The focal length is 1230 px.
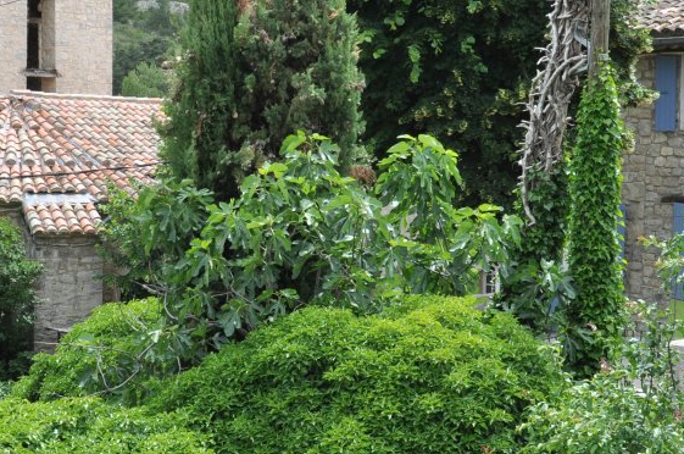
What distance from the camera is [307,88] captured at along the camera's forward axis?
12.7 meters

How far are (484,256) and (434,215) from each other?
57cm

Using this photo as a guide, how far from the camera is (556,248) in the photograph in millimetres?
11094

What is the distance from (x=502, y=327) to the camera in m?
9.68

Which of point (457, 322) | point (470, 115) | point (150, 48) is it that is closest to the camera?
point (457, 322)

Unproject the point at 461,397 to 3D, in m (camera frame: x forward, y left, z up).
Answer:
(8.75, -0.84, -1.19)

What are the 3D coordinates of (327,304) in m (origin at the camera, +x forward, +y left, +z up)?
(10.24, 0.12, -0.64)

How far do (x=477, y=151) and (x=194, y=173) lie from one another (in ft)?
17.2

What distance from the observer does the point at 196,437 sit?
30.1 ft

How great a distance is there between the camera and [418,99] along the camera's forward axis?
16920mm

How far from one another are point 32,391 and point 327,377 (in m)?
3.71

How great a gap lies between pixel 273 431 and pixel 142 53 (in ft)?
134

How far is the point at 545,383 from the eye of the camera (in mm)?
9101

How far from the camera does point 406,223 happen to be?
11.0 meters

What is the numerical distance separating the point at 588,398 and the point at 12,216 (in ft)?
38.5

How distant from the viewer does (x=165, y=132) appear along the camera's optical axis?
13325 millimetres

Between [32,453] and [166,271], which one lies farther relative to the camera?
[166,271]

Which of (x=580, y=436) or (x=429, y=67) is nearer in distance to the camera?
(x=580, y=436)

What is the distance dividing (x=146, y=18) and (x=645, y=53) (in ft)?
122

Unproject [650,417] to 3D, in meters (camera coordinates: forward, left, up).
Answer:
(7.56, -1.86, -1.15)

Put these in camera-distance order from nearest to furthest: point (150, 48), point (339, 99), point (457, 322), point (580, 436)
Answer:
point (580, 436), point (457, 322), point (339, 99), point (150, 48)

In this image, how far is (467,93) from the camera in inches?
655

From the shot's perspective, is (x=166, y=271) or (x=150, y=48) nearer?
(x=166, y=271)
